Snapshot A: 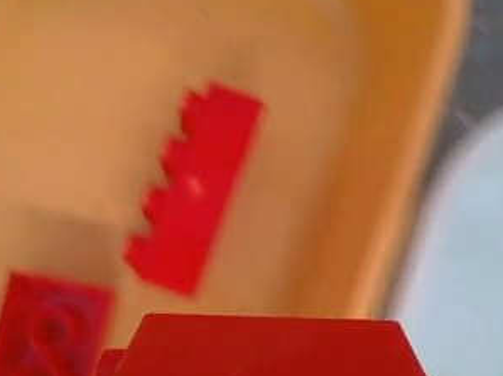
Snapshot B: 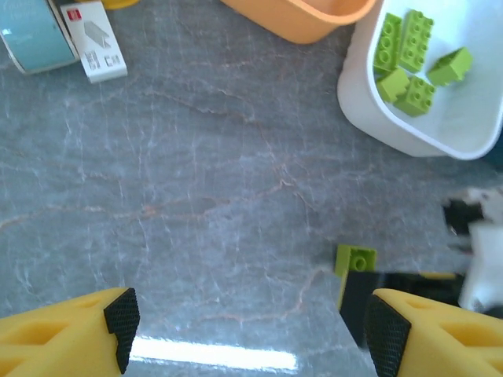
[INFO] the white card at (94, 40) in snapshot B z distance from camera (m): 0.235
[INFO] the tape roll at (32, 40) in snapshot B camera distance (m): 0.198
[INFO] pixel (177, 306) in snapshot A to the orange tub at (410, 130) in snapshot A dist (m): 0.098
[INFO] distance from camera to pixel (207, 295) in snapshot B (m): 0.270
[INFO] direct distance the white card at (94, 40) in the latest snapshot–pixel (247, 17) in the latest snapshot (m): 0.137
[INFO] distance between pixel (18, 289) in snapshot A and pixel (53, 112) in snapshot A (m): 0.064
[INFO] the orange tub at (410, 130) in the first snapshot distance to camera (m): 0.174
